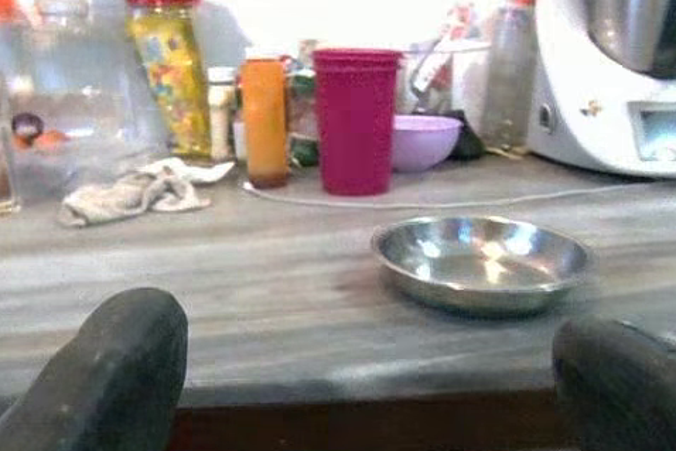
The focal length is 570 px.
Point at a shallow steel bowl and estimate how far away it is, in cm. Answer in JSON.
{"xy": [482, 258], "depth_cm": 44.4}
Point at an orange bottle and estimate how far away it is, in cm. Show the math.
Location: (265, 120)
Opposite edges: (241, 123), (287, 122)
Size in the image = √((287 − 241)² + (123 − 122)²) = 46 px
Actual size ≈ 5.4 cm
Distance from the camera = focal length × actual size ÷ size in the image = 570 × 5.4 ÷ 46 = 66.9 cm
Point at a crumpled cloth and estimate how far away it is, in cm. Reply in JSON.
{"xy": [137, 190], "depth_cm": 62.0}
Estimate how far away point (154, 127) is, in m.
0.87
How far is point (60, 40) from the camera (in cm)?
82.1
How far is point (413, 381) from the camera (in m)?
0.32
